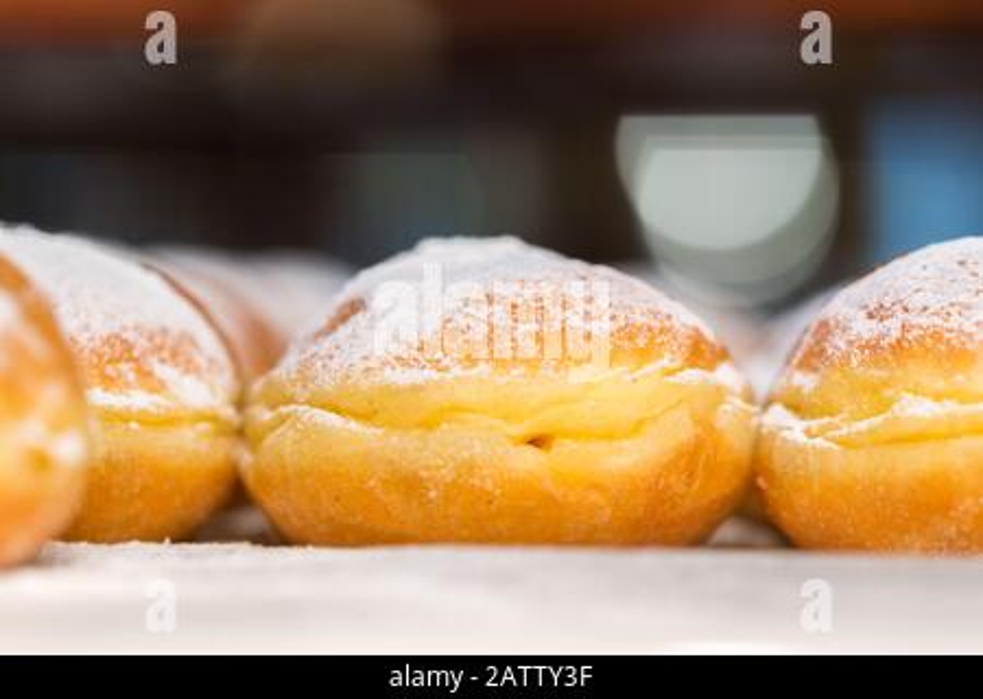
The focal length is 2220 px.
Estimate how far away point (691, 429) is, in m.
0.39
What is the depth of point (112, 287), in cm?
42.0
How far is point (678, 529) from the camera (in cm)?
40.0
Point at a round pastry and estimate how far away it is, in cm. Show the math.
Pixel: (499, 409)
Endpoints: (250, 409), (752, 409)
Size in pixels = 752 − 250 = 502 px
Actual size ≈ 8.9 cm
Depth = focal length × actual size ÷ size in pixels = 2220 × 8.9 ÷ 502 = 39.4 cm
